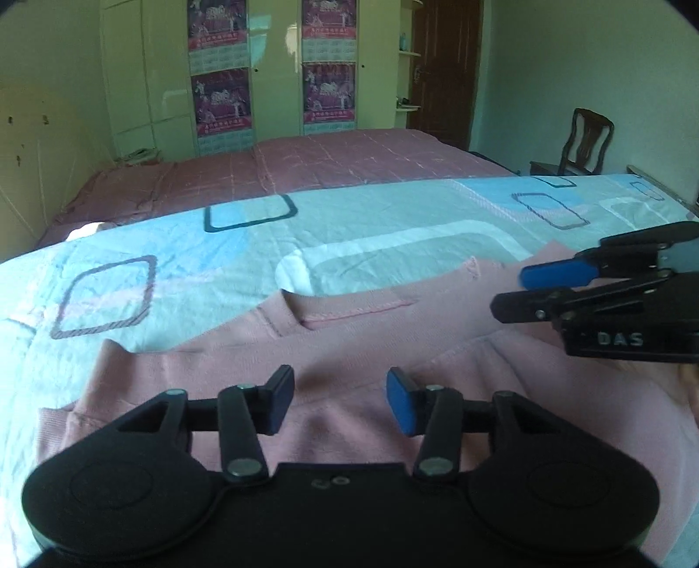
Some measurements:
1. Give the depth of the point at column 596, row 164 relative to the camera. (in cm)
I'd estimate 174.6 centimeters.
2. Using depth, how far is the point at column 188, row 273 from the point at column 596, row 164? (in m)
They're about 2.716 meters apart.
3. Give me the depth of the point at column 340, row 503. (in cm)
Depth: 5.1 centimeters.
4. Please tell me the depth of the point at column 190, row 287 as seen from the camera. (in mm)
Roughly 250 millimeters from the viewpoint.
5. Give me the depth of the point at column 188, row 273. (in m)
It's 0.265 meters away.
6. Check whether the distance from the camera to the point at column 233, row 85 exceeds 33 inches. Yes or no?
Yes.
